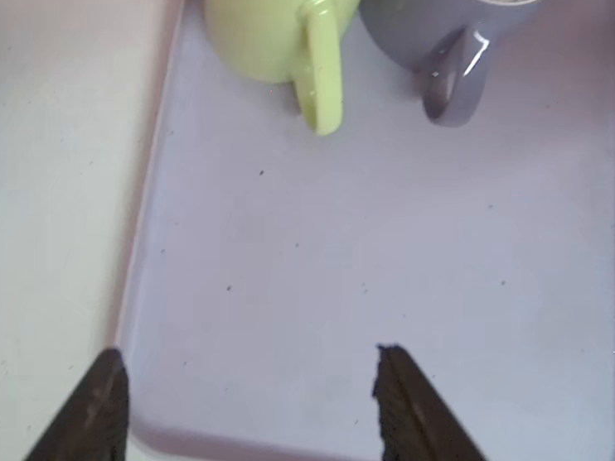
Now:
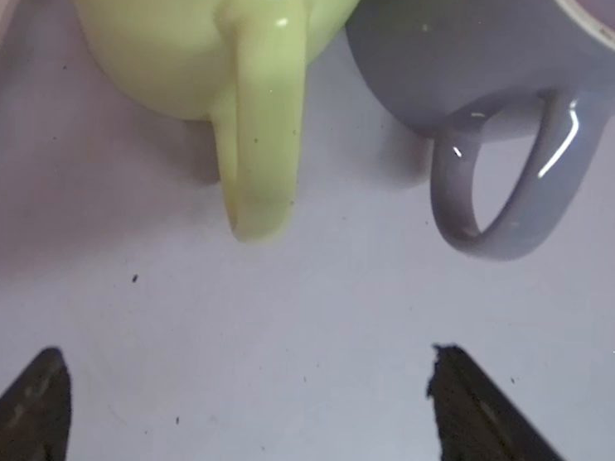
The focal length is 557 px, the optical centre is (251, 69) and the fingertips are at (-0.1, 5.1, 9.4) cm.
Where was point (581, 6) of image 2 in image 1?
out of view
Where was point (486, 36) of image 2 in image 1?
[430, 7]
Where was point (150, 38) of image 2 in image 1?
[266, 36]
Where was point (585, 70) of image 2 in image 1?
[477, 14]
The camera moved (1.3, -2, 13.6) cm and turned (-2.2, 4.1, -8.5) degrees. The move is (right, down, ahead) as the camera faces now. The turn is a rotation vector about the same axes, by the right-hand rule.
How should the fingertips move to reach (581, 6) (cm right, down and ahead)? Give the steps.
Same point in image 1: out of view, so can't triangulate
Depth ≈ 11.8 cm
Right of the camera = (x − centre x) × depth ÷ focal length = (581 − 251) × 11.8 ÷ 557 = 7.0 cm
Down from the camera = (y − centre y) × depth ÷ focal length = (6 − 69) × 11.8 ÷ 557 = -1.3 cm
From the fingertips = (right, down, depth) − fingertips = (7.0, -1.3, 11.8) − (-0.1, 5.1, 9.4) = (7.1, -6.4, 2.4) cm
Is that point where the fingertips would close? no
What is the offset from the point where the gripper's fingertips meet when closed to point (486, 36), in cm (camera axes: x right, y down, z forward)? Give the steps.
Same point in image 1: (430, 7)
Lens distortion: small
With the camera's turn undone = (430, 7) rotated by (2.2, -4.1, 8.5) degrees = (396, 11)
Parallax in x = 396 − 486 = -90 px
Pixels from centre = 396 − 251 = 145 px
Depth = (focal length × move right − pixels from centre × move ahead) ÷ parallax = (557 × 1.3 − 145 × 13.6) ÷ (-90) = (724.1 − 1972) ÷ (-90) = -1247.9 ÷ (-90) = 13.9 cm
Right of the camera = (x − centre x) × depth ÷ focal length = (486 − 251) × 13.9 ÷ 557 = 5.9 cm
Down from the camera = (y − centre y) × depth ÷ focal length = (36 − 69) × 13.9 ÷ 557 = -0.8 cm
From the fingertips = (right, down, depth) − fingertips = (5.9, -0.8, 13.9) − (-0.1, 5.1, 9.4) = (6.0, -5.9, 4.5) cm
Is that point where the fingertips would close? no
